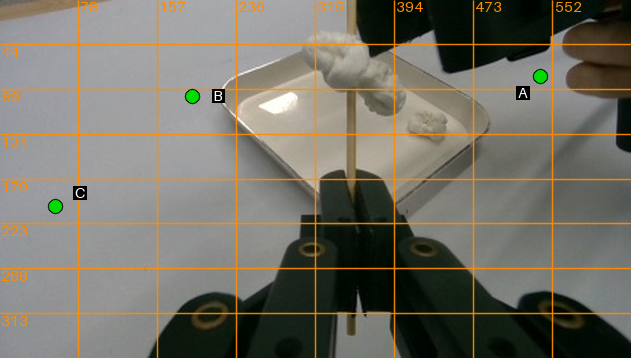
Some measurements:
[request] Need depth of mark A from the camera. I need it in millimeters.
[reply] 304 millimetres
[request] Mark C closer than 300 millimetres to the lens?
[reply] yes
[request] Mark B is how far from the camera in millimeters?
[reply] 247 millimetres
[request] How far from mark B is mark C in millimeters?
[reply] 117 millimetres
